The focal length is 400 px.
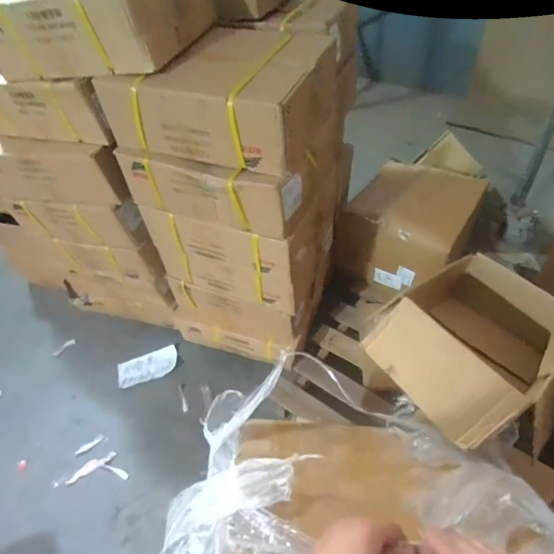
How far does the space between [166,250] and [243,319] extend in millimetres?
335

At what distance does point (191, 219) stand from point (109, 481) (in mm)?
904

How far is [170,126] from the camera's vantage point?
895 millimetres

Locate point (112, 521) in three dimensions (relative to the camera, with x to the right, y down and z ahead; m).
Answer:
(-0.505, 0.749, 1.243)

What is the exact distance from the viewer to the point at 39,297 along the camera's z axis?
67.10 inches

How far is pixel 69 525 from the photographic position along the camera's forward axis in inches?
48.81

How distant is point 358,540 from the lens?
1.165 feet

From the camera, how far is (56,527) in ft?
4.046

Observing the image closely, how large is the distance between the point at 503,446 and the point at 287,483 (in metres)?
0.374

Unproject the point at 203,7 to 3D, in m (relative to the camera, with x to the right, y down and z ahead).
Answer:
(-0.179, -0.658, 0.986)

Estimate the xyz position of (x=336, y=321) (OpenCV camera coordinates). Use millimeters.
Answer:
(223, 168, 1525)

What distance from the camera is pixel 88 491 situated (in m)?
1.289

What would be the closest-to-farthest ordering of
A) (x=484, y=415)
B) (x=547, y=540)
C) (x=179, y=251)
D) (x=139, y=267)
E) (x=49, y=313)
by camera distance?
(x=547, y=540), (x=484, y=415), (x=179, y=251), (x=139, y=267), (x=49, y=313)

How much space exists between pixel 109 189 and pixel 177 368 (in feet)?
2.345

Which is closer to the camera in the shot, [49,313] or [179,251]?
[179,251]

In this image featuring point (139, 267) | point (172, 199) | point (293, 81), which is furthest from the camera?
point (139, 267)

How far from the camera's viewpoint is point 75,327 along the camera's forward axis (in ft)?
5.461

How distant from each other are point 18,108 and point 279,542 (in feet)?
3.765

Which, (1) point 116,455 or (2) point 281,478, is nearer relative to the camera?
(2) point 281,478

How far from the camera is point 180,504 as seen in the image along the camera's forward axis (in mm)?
527

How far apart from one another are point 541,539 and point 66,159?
1.221 meters

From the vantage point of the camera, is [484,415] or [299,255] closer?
[484,415]

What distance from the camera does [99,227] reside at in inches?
47.02
